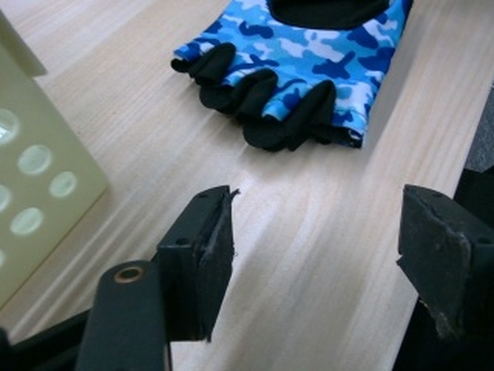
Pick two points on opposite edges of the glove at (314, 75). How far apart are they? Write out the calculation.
True size: about 8.9 cm
Edge pixels: (190, 75), (383, 75)
Size in pixels = 383 - 190 = 193 px
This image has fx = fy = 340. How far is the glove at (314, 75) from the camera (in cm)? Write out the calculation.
Distance = focal length * true size / size in pixels = 340 * 8.9 / 193 = 15.7 cm
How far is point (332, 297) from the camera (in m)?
0.118
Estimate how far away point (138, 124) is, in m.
0.151
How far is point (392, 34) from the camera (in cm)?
16.5
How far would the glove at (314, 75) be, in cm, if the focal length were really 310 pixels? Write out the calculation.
Distance = focal length * true size / size in pixels = 310 * 8.9 / 193 = 14.3 cm
